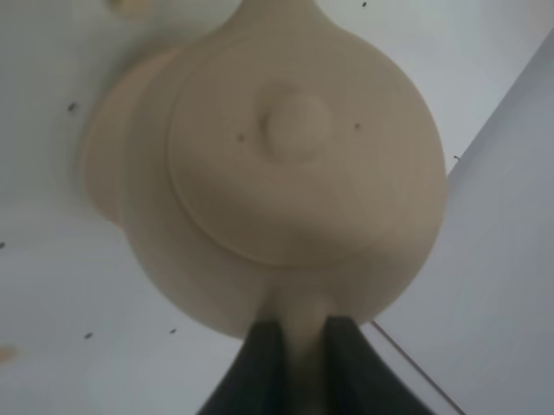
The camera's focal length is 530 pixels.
Could you estimate how far pixel (472, 146) is from the camera? A rough figure will do.

18 inches

Pixel (497, 227) is how far from pixel (255, 355)? A rough figure will do.

16 inches

Judging from the image, how far is pixel (343, 369) from pixel (472, 146)? A rough figure will do.

16 inches

Compute the depth of pixel (343, 369) in camera coordinates. A rough figure will do.

4 inches

